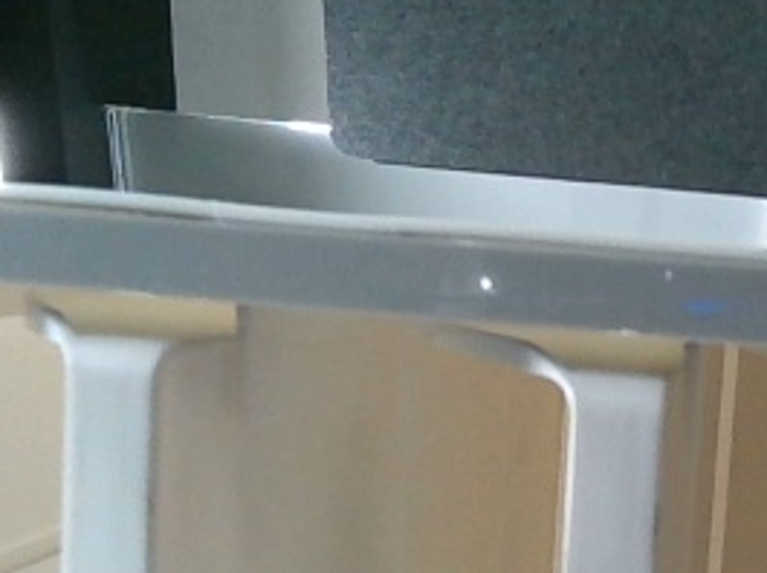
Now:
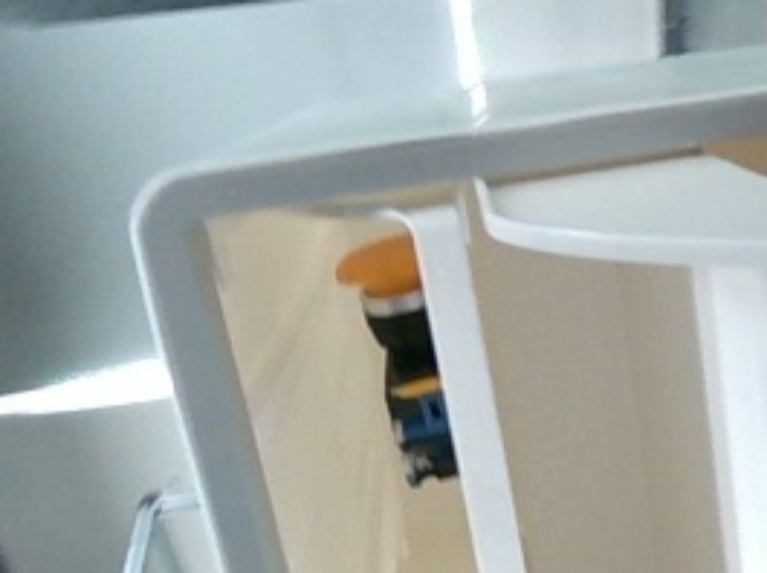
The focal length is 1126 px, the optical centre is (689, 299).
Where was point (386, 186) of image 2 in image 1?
[47, 278]
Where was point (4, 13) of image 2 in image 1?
[354, 147]
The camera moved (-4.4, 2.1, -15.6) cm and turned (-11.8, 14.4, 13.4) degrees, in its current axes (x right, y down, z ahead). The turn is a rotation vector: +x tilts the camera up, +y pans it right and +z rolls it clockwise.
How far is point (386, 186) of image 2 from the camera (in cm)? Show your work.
Same point in image 1: (47, 278)
Lens distortion: small
With the camera's turn undone = (47, 278) rotated by (11.8, -14.4, -13.4) degrees = (-425, 237)
Disparity in x = -425 - 386 = -811 px
Pixels from centre = -425 - 689 = -1114 px
Depth = (focal length · move right - pixels from centre · move ahead) / disparity = (1126 · (-4.4) - (-1114) · (-15.6)) / (-811) = (-4954.4 - 17378.4) / (-811) = -22332.8 / (-811) = 27.5 cm
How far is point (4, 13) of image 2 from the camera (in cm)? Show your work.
Same point in image 1: (354, 147)
Lens distortion: too large to triangulate
Estimated depth ≈ 249.4 cm
